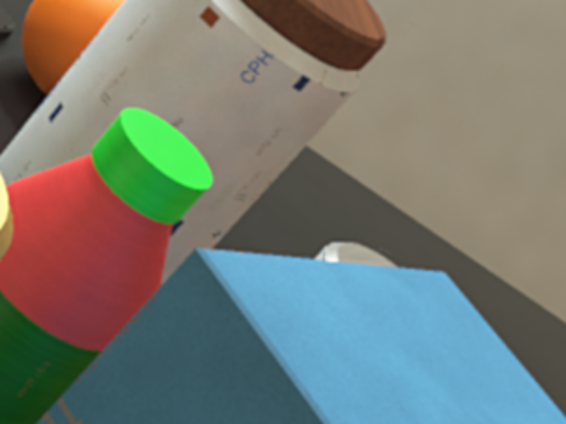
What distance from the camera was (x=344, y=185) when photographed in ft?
2.841

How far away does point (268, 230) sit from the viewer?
0.729 meters

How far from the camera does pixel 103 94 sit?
0.485m

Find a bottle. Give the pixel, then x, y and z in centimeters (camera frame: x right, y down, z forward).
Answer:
[32,316], at (-6.4, 2.7, 36.1)

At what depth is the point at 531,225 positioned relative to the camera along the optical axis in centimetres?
110.9
